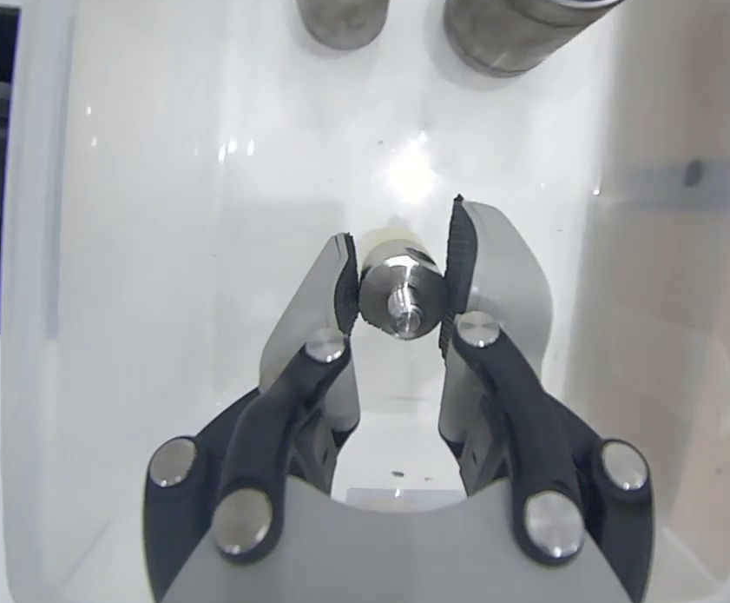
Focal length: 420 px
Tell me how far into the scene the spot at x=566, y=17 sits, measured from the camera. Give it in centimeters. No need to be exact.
10 centimeters

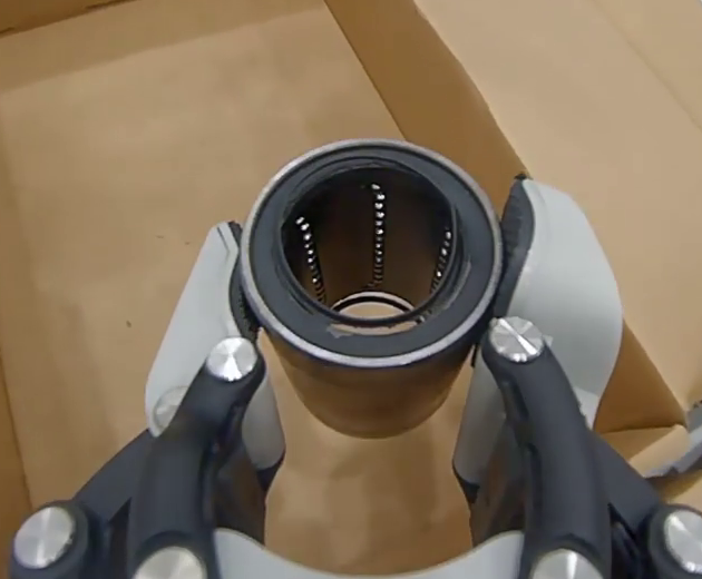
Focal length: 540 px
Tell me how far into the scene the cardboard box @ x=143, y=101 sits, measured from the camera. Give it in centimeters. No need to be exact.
27 centimeters

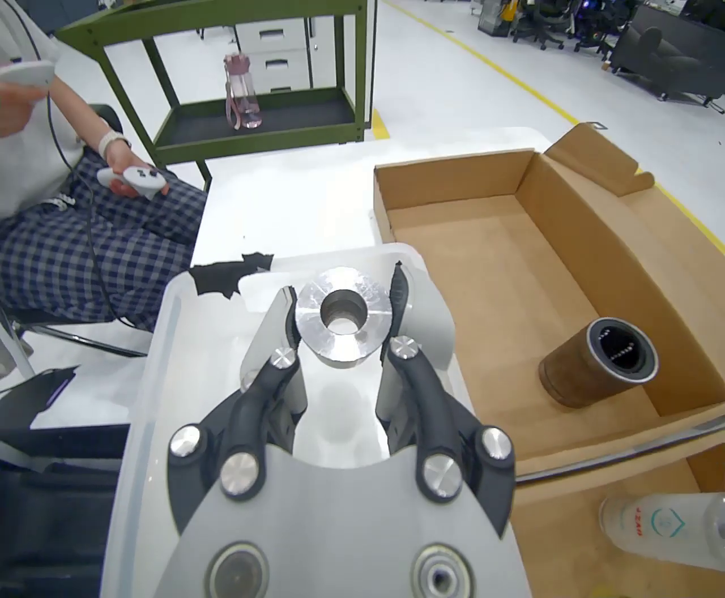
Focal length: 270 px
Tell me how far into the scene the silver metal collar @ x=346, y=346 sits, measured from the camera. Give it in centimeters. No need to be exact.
10 centimeters

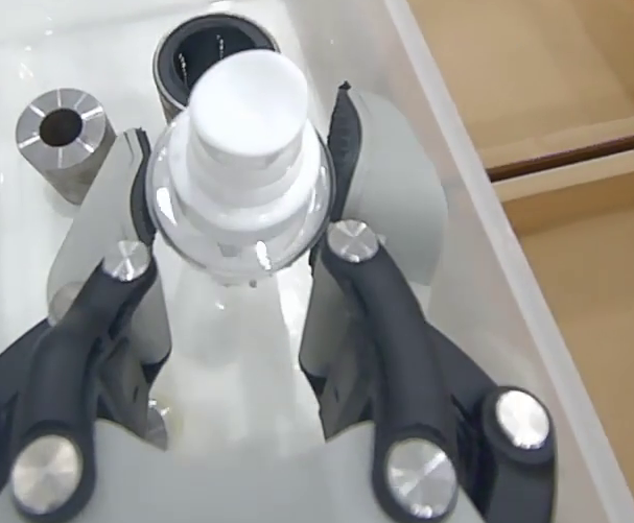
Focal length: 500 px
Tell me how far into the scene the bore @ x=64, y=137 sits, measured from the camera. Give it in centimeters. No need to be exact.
20 centimeters

